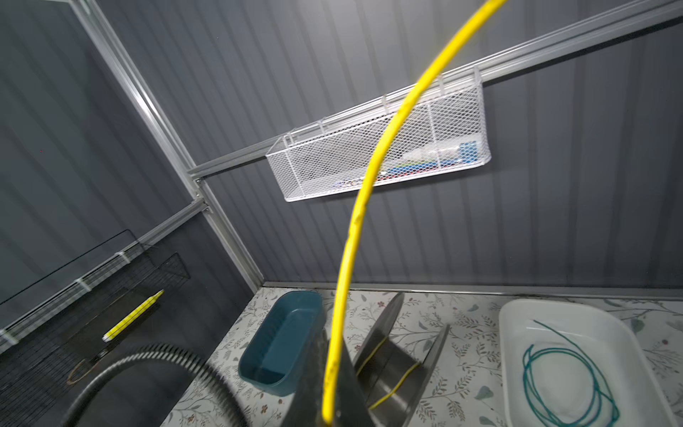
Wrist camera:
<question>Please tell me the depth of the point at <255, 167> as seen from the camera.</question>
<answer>About 69.6 centimeters.</answer>
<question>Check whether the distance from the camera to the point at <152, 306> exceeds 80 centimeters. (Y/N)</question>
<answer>N.</answer>
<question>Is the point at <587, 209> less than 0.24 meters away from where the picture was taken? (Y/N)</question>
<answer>N.</answer>
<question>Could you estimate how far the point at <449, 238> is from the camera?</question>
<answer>About 57.5 centimeters.</answer>
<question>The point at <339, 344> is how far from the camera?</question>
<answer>About 7.6 centimeters.</answer>
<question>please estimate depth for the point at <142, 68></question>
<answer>About 66.9 centimeters.</answer>
